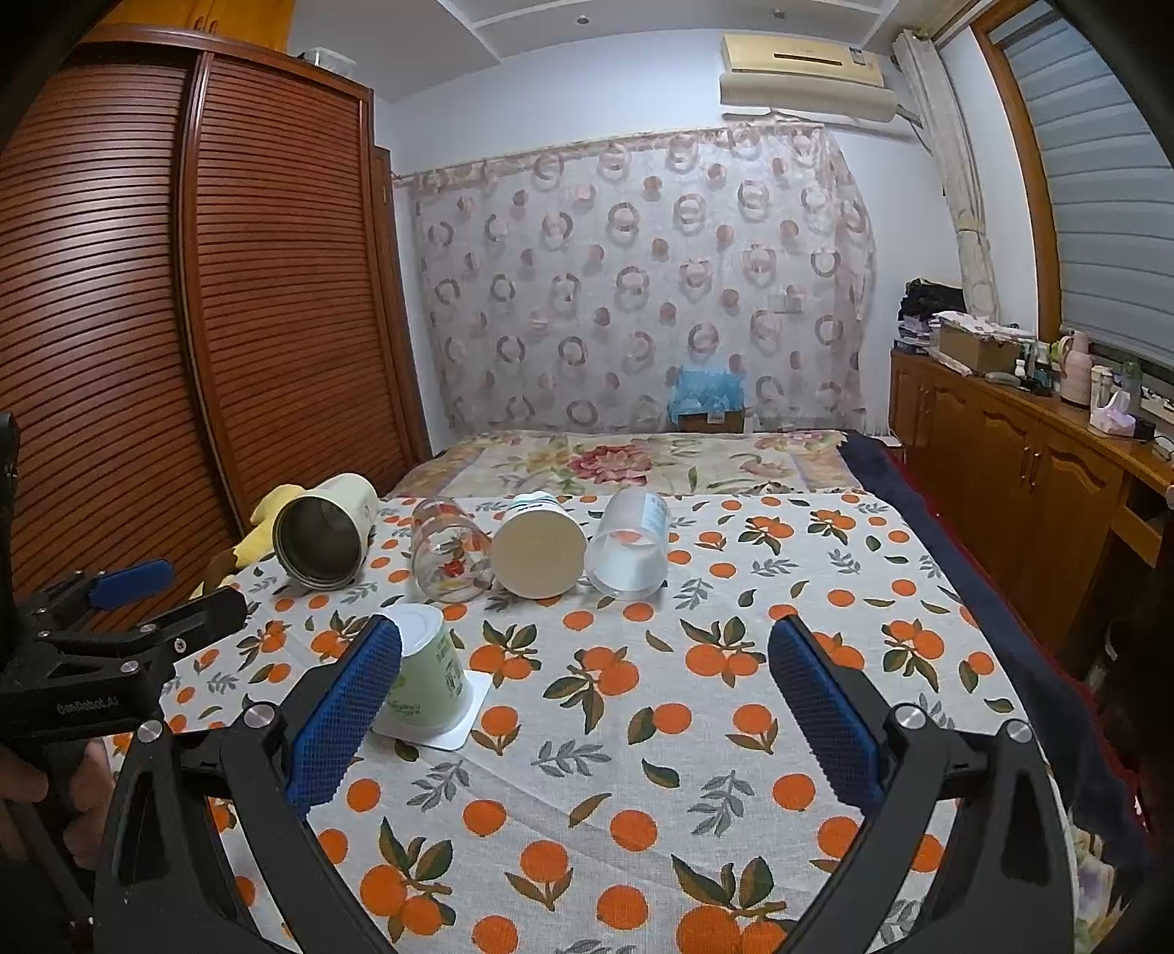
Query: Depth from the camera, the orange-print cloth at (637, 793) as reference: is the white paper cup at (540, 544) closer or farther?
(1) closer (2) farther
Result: 2
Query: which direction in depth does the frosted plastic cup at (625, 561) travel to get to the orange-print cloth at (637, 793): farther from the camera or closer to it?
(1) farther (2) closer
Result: 2
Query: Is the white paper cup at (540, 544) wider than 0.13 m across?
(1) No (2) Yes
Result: 1
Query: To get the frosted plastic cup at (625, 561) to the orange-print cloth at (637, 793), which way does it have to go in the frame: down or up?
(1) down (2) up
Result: 1
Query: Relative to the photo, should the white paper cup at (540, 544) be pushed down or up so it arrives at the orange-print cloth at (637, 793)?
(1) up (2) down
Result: 2
